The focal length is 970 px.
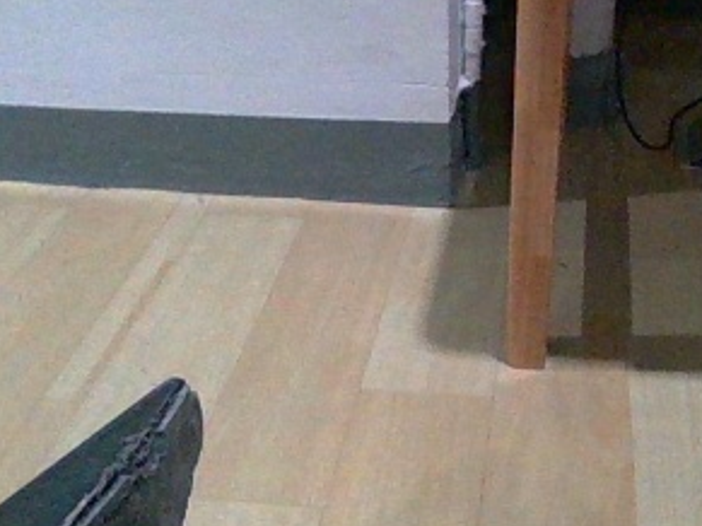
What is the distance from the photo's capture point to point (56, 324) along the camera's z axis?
3.306 feet

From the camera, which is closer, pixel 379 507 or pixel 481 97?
pixel 379 507

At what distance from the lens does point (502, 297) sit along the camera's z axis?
991 mm

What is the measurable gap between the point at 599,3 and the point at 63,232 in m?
0.674

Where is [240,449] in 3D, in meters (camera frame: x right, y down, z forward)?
(-0.091, 0.157, 0.844)

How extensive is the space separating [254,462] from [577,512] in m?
0.271

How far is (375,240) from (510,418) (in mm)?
319

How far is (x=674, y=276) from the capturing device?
1000mm

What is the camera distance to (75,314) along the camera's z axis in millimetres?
1020

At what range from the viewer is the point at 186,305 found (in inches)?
40.05

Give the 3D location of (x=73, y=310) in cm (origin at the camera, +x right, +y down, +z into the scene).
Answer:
(-27.5, 4.6, 102.4)

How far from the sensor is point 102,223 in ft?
3.810

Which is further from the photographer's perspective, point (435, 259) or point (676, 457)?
point (435, 259)

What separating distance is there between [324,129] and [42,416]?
1.383 feet

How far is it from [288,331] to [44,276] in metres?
0.288

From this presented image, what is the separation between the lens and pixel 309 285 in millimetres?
1030

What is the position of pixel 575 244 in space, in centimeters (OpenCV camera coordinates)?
(25.2, -2.0, 106.0)

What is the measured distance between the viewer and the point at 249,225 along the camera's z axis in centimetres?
113.7

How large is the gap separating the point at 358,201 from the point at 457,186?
0.386 feet

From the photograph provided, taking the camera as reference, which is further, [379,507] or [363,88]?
[363,88]

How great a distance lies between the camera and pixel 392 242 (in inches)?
42.90
